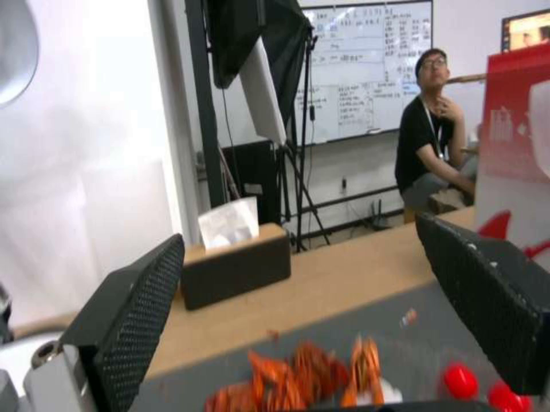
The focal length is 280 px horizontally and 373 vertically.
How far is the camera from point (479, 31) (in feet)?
9.100

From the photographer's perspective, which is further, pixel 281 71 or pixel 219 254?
pixel 281 71

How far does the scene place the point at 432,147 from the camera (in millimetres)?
1872

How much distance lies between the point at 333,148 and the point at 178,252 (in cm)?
285.8

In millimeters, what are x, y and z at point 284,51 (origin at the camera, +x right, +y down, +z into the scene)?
(44, -552, 1295)

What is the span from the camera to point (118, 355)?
0.244ft

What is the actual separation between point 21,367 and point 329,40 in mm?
2602

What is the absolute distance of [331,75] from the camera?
99.39 inches

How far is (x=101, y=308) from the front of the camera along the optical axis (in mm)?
80

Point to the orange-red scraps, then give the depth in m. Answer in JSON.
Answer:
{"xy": [309, 378], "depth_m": 0.337}

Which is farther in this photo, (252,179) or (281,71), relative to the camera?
(252,179)

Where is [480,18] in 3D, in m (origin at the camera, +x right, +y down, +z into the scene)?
(2.056, -1.438, 2.756)

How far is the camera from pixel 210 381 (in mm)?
392

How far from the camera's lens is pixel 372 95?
2.639m

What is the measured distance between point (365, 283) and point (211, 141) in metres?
0.482

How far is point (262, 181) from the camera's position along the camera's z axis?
2661 millimetres

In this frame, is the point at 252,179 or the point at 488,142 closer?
the point at 488,142

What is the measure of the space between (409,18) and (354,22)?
0.557 metres
